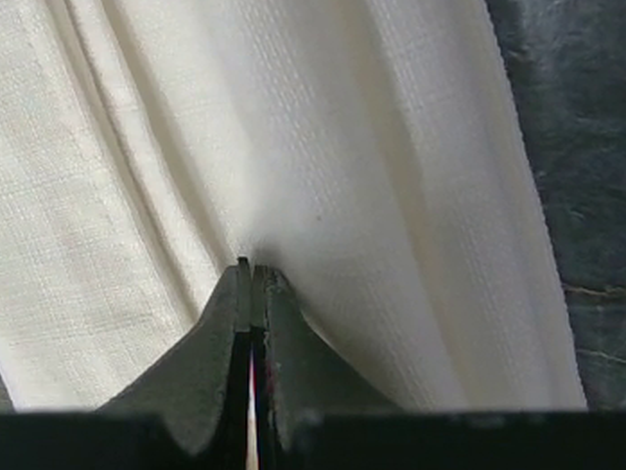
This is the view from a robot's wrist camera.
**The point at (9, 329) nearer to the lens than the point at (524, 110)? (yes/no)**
No.

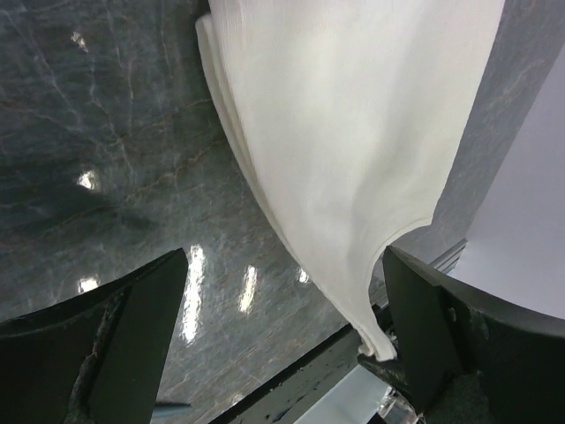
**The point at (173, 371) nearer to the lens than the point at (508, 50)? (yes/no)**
Yes.

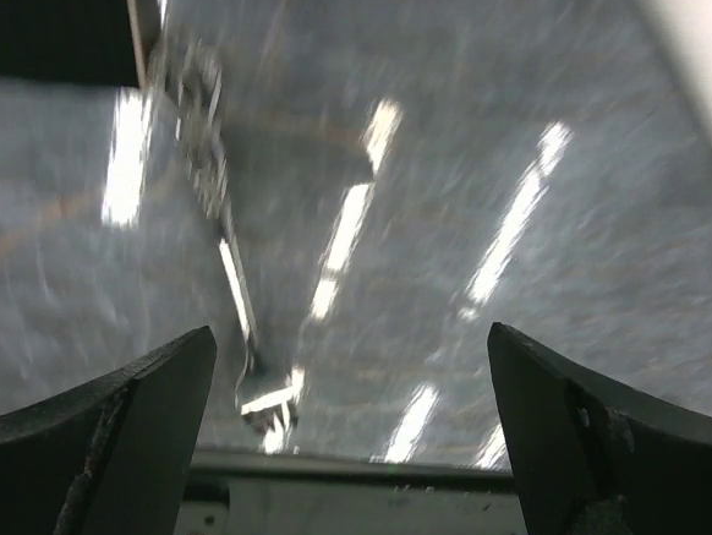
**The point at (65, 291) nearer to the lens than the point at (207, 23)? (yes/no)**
No.

